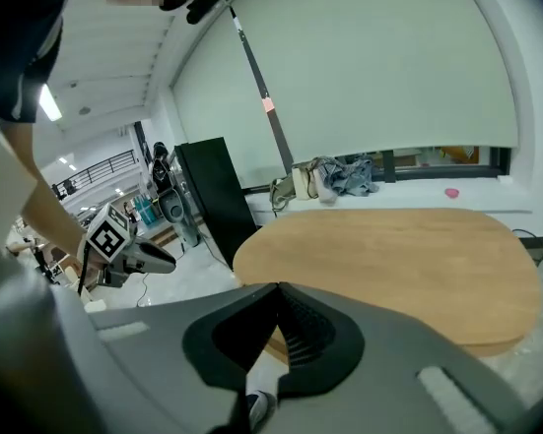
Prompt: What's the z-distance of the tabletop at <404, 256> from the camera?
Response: 0.289 m

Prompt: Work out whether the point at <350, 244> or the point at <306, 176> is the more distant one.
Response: the point at <306, 176>

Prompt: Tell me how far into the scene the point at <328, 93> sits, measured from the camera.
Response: 0.774 m

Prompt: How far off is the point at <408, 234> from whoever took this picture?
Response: 0.341 m

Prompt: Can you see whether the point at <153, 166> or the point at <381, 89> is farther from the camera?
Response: the point at <153, 166>

